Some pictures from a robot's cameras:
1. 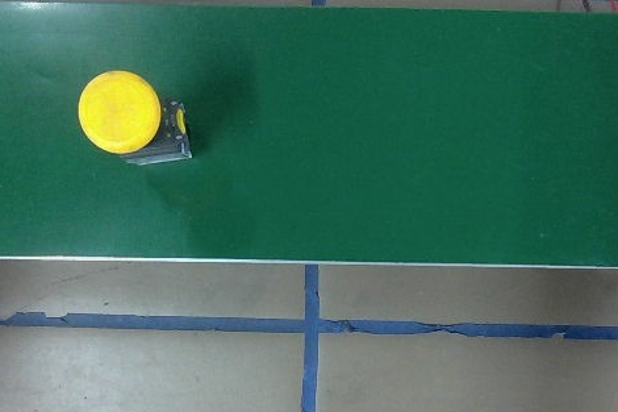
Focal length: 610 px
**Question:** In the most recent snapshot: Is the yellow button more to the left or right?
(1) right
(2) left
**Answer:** (2)

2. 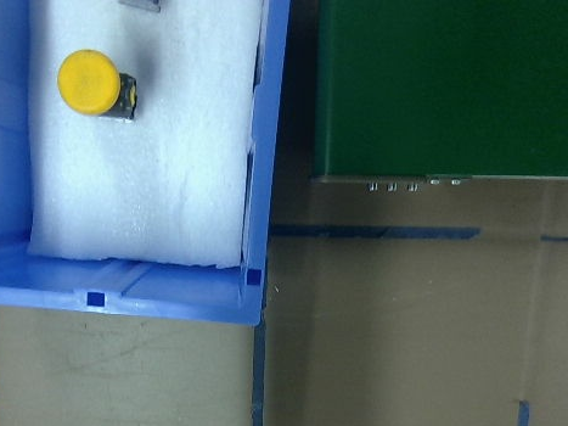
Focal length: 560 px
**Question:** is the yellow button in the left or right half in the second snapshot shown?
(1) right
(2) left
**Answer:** (2)

